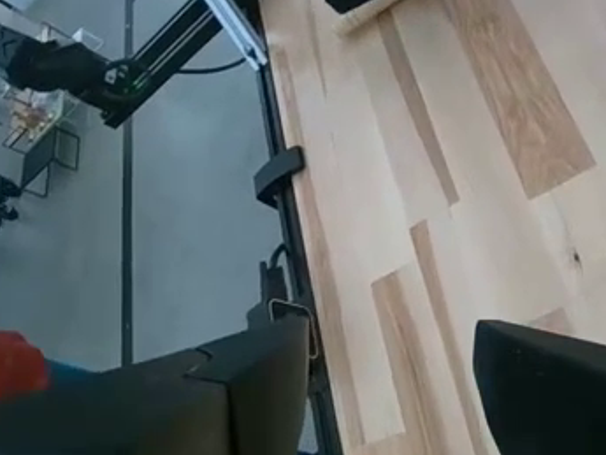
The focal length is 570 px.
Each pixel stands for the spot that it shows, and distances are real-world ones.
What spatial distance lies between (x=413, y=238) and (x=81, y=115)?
3072mm

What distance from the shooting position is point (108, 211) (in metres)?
2.615

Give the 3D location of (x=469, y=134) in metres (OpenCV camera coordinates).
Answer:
(0.122, -0.067, 0.408)

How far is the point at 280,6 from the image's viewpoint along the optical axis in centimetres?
62.7

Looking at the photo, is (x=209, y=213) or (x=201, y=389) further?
(x=209, y=213)

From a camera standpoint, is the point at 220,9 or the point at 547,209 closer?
the point at 547,209

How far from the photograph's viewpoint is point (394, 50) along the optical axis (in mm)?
487

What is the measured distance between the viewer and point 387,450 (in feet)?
1.222

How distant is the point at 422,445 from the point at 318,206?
0.707 ft

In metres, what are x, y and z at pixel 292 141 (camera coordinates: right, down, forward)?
(-0.009, -0.080, 0.541)

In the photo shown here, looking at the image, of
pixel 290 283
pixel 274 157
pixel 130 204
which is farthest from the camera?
pixel 130 204

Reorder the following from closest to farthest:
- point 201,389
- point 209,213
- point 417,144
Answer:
point 201,389
point 417,144
point 209,213

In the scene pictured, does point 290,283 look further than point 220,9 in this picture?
No

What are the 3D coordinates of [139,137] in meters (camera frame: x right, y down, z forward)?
(-0.731, -0.401, 2.628)

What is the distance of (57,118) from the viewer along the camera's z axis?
3.136m

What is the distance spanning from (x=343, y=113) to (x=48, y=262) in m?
2.706

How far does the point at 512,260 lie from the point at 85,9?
366.6 centimetres

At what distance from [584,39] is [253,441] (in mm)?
388

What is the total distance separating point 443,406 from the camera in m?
0.356

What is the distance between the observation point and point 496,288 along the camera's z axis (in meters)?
0.357

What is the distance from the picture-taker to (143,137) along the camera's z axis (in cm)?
260.2

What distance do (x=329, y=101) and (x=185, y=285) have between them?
161.8 cm

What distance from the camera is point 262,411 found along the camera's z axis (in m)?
0.074
